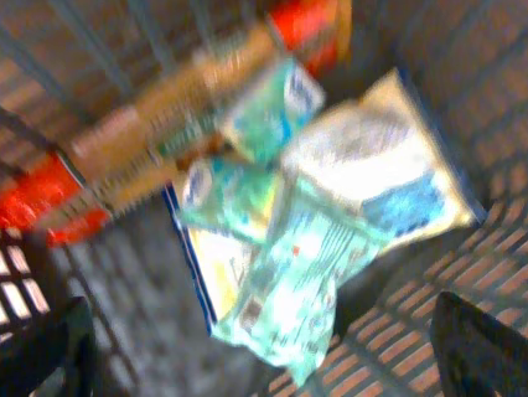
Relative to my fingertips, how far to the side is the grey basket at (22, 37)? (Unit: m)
0.127 left
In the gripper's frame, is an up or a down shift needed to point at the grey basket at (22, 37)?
up
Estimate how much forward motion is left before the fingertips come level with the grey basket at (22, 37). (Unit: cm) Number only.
14.8
